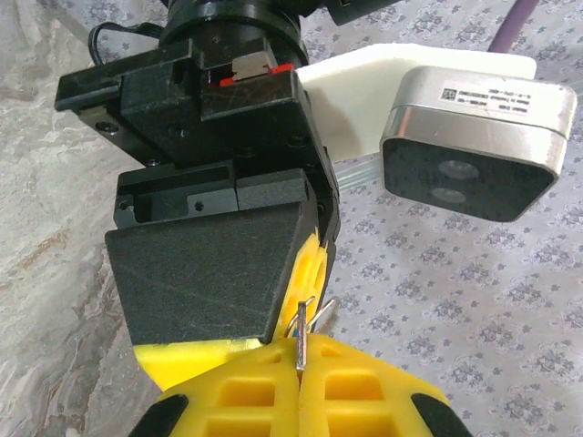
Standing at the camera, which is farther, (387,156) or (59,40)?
(59,40)

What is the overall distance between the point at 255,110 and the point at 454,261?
0.722 metres

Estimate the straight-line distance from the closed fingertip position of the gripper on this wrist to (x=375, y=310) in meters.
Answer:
0.689

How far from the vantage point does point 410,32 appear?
62.0cm

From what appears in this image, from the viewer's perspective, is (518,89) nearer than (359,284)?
Yes

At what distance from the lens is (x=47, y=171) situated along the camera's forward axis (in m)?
0.433

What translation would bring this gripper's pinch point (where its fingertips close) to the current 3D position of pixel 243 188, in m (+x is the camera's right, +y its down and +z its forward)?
(-0.015, -0.044, 0.009)

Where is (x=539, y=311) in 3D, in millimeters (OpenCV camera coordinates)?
(423, 159, 603)

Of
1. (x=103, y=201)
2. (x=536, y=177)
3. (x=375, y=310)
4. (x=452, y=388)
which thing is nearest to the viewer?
(x=536, y=177)

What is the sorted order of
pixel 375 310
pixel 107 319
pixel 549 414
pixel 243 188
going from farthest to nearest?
pixel 375 310, pixel 549 414, pixel 107 319, pixel 243 188

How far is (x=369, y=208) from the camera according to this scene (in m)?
0.872

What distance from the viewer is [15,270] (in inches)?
14.51

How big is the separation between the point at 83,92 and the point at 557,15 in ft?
2.798

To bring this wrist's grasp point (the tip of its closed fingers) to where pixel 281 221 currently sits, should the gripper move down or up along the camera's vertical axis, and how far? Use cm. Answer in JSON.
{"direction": "up", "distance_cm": 3.5}

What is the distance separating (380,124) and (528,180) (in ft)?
0.156

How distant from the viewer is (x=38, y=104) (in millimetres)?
450

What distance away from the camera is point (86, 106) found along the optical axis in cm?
9.3

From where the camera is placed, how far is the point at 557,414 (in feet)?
1.745

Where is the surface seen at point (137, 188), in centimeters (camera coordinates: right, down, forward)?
(-5.0, -1.0, 11.3)

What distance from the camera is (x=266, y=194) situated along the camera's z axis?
10.0 cm

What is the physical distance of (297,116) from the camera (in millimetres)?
85

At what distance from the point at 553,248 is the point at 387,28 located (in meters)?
0.494

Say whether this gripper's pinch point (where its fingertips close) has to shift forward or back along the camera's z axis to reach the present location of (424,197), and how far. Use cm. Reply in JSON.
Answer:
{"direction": "forward", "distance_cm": 2.3}

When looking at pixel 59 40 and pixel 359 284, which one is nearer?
pixel 59 40

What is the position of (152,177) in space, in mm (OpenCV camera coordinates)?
(-44, -13, 111)

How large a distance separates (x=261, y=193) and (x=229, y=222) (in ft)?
0.042
